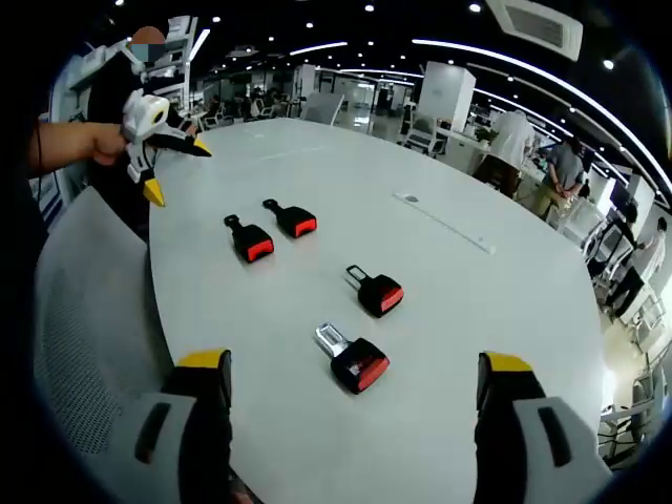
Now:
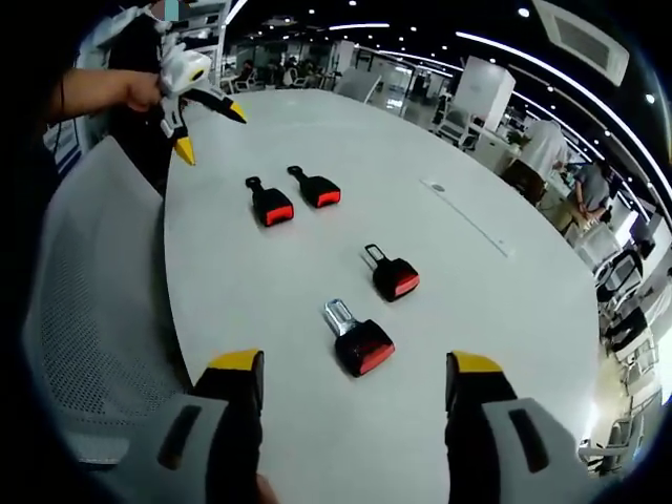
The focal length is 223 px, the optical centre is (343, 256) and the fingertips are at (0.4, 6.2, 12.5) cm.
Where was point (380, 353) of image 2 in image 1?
[376, 368]
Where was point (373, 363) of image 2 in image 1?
[370, 379]
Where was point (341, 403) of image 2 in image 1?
[344, 420]
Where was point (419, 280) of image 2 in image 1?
[403, 293]
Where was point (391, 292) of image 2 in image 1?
[377, 308]
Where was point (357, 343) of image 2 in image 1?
[352, 362]
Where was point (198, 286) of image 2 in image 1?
[192, 328]
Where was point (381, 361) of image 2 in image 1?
[378, 376]
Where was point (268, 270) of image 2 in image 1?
[256, 304]
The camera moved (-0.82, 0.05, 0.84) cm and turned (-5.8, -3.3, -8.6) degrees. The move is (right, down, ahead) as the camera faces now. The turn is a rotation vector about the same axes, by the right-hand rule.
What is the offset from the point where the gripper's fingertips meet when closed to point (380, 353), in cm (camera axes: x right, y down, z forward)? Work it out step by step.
Match in image 1: (376, 368)
Lens distortion: small
Corrected for the turn = (376, 368) rotated by (5.8, 3.3, 8.6) degrees = (373, 346)
Shift in x = 373 - 380 = -7 px, too small to triangulate
Depth ≈ 20.1 cm
Right of the camera ≈ 3.6 cm
Down from the camera ≈ 9.5 cm
Offset = (right, down, depth) - fingertips = (3.6, 9.5, 20.1) - (0.4, 6.2, 12.5) = (3.2, 3.3, 7.6) cm
Would the fingertips close on that exact spot? no
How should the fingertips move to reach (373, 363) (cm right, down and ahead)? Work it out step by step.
Match in image 1: (370, 379)
Lens distortion: too large to triangulate
Depth ≈ 19.8 cm
Right of the camera ≈ 2.9 cm
Down from the camera ≈ 10.5 cm
Offset = (right, down, depth) - fingertips = (2.9, 10.5, 19.8) - (0.4, 6.2, 12.5) = (2.5, 4.3, 7.3) cm
Would the fingertips close on that exact spot? no
